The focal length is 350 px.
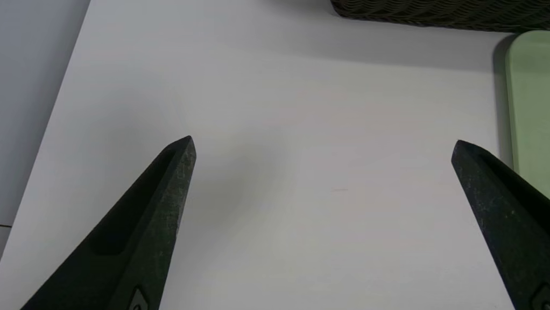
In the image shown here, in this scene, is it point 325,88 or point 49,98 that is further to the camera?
point 49,98

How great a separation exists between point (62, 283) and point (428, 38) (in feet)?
1.195

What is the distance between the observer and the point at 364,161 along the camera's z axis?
305 millimetres

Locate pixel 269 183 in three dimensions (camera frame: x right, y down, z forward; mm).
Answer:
(-4, 25, 306)

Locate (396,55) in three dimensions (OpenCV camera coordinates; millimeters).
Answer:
(121, -98, 337)

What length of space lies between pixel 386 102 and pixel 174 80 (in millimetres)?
206

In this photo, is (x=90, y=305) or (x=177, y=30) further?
(x=177, y=30)

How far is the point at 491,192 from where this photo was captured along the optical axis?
9.5 cm

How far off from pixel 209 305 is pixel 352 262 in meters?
0.120

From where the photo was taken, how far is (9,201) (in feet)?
1.076

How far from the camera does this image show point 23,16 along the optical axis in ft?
1.069

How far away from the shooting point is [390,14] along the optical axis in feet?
1.086

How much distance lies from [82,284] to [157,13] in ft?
1.190

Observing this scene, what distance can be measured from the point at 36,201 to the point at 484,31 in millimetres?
454

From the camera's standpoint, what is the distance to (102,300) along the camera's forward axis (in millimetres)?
64

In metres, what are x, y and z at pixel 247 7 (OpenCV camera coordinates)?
(-0.028, -0.155, 0.368)

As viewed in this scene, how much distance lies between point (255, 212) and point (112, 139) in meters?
0.151

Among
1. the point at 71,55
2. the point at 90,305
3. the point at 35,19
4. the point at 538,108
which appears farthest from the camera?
the point at 71,55

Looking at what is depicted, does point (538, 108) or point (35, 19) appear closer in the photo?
point (538, 108)

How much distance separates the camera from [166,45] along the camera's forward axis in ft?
1.181

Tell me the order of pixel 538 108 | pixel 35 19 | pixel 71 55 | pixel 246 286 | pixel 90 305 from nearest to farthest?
pixel 90 305
pixel 246 286
pixel 538 108
pixel 35 19
pixel 71 55

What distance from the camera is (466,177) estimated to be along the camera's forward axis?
112mm

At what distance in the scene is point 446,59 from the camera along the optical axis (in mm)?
332
